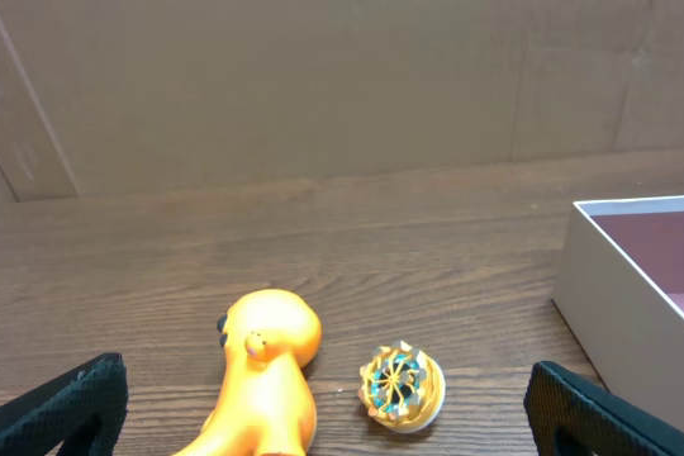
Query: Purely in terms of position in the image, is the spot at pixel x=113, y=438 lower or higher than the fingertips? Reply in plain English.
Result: The spot at pixel x=113, y=438 is lower in the image.
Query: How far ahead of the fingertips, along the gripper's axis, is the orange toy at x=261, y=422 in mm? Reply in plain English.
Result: 70 millimetres in the pointing direction.
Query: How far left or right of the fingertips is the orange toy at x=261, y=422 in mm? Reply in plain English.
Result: Should be 33 millimetres to the left.
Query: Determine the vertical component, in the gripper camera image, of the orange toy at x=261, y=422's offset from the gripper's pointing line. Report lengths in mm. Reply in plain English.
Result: Around 104 millimetres down, I think.
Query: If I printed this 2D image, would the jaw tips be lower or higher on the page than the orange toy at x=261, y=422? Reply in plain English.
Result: In the 2D image, the jaw tips appear higher than the orange toy at x=261, y=422.
